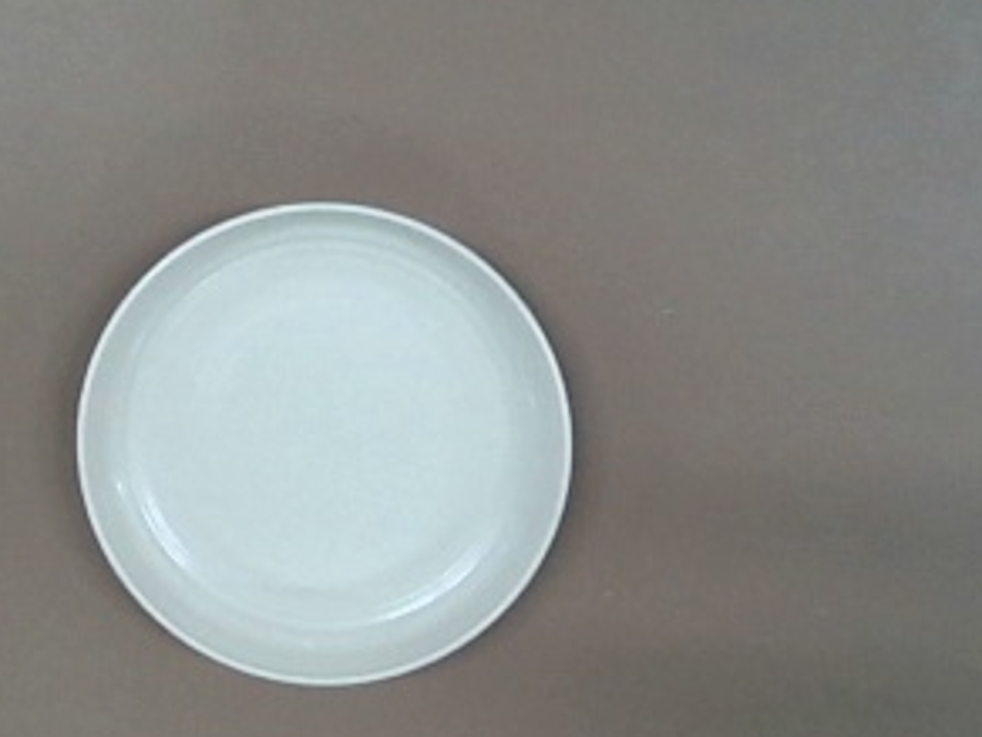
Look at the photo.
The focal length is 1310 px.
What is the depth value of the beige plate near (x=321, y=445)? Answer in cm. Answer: about 54.3 centimetres
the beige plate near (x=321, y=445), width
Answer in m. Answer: about 0.201 metres
